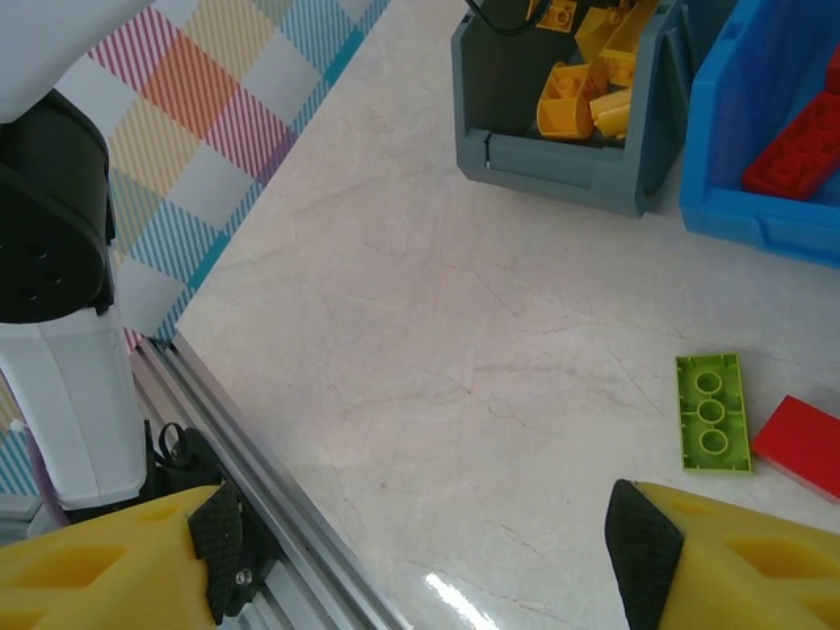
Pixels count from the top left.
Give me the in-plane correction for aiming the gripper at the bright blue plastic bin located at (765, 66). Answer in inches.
I'd say 7.5 inches to the right and 2.8 inches up.
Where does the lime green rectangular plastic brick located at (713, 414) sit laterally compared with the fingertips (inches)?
Something like 6.3 inches to the right.
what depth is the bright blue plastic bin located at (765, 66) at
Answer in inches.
About 11.1 inches.
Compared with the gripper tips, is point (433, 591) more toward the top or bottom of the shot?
Point (433, 591) is closer to the bottom edge than the gripper tips.
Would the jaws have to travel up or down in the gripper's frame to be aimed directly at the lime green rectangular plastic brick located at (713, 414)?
To aim directly at the lime green rectangular plastic brick located at (713, 414), the end effector must shift, in its own frame, down.
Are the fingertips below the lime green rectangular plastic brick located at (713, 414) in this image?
Yes.
